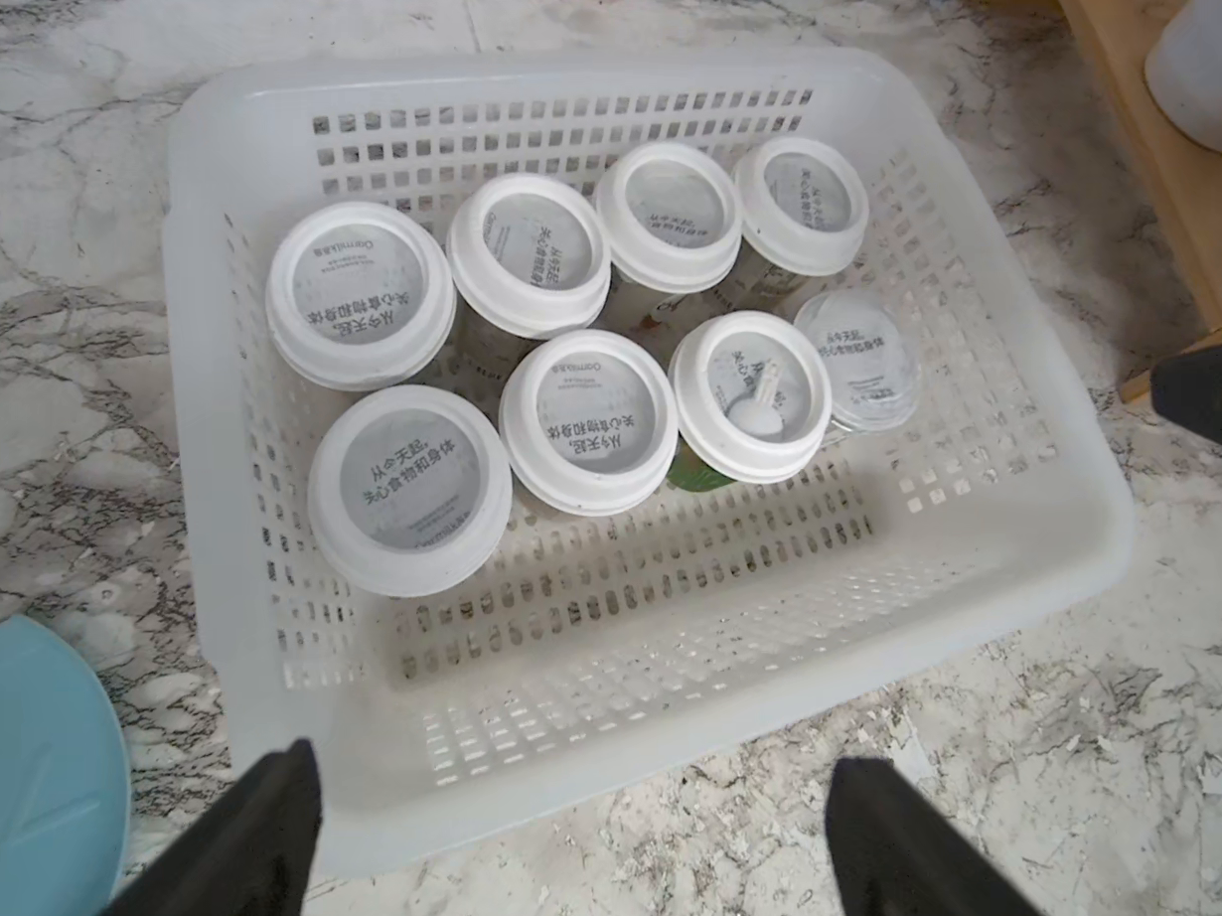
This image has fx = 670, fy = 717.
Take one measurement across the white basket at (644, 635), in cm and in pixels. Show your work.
True size ≈ 26.5 cm
Edge pixels: (478, 58), (725, 746)
Apparent size = √((725 − 478)² + (746 − 58)²) = 731 px
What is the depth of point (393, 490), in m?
0.23
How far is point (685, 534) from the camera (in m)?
0.34
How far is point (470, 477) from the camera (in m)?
0.23
